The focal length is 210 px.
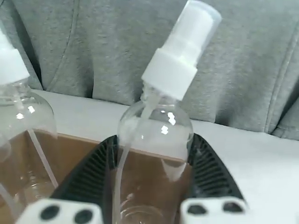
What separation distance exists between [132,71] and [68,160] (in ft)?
0.564

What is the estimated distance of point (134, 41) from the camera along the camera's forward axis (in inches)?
11.12

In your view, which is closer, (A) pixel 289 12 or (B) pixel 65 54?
(A) pixel 289 12

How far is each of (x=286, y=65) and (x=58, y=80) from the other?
0.337 m

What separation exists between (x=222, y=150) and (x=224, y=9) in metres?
0.166

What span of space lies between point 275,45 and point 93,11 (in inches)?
8.53

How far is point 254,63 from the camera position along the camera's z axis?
9.83 inches

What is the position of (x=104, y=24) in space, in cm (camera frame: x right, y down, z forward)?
(-6.5, -11.3, 27.3)

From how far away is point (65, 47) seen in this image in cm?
31.7

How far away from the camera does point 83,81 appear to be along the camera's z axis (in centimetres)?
35.0

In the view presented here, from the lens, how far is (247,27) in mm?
226

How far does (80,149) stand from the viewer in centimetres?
17.9

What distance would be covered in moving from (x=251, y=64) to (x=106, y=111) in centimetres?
21.6

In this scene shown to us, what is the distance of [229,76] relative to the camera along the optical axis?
0.272 metres

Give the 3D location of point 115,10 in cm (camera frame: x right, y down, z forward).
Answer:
(-4.7, -12.3, 25.6)

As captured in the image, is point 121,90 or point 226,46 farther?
point 121,90

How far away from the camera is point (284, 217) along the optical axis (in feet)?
0.630

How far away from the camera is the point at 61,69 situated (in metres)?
0.345

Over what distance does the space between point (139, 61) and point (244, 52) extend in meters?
0.137

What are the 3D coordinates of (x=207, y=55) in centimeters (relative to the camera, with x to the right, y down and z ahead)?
(6.6, -7.0, 25.9)

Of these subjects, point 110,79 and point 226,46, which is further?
point 110,79
